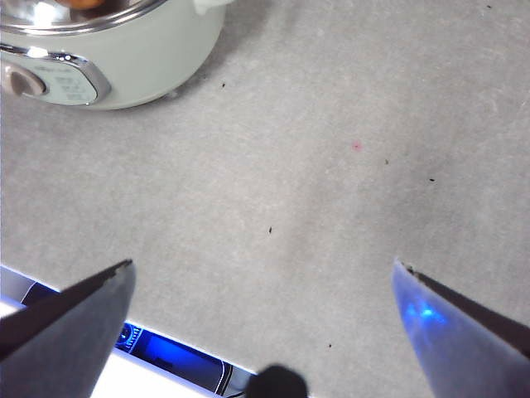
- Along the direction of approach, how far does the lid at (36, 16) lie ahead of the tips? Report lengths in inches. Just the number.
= 6.7
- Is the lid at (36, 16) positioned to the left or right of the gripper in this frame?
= left
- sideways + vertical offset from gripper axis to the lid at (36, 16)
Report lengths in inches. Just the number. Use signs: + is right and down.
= -6.4, -3.8
